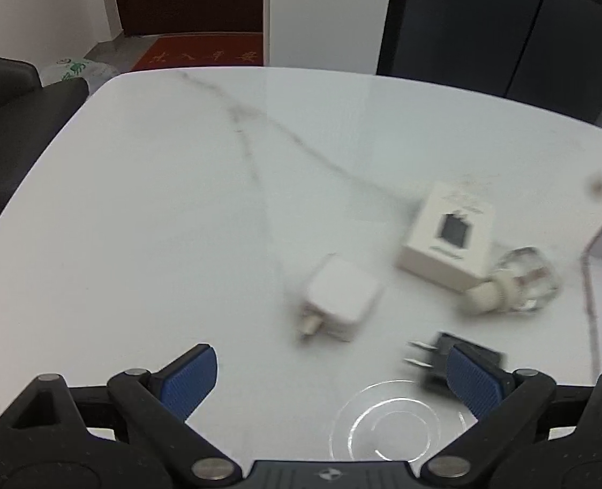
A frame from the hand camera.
What's nearer the camera in this picture, the surface at (272, 455) or the white plug adapter? If it isn't there, say NOT_FOUND. Answer: the surface at (272, 455)
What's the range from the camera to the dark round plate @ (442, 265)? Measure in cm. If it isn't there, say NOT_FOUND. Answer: NOT_FOUND
At which pixel can you see the white marble worktop, and how far away, in cm? If it isn't there, say NOT_FOUND. Answer: (164, 193), 31.6 cm
Give the depth of the white charger box @ (448, 235) relative to the camera. Measure in cm. If it isn't there, say NOT_FOUND. Answer: around 26.2 cm
Distance of the surface at (379, 0) relative to the surface at (271, 200)? Measure in cm. Answer: around 92.1 cm
Estimate the camera's range to the surface at (385, 238). Measure in cm. Answer: around 29.2 cm
Give the pixel coordinates of the black plug adapter. If it isn't there, say NOT_FOUND. Answer: (434, 356)
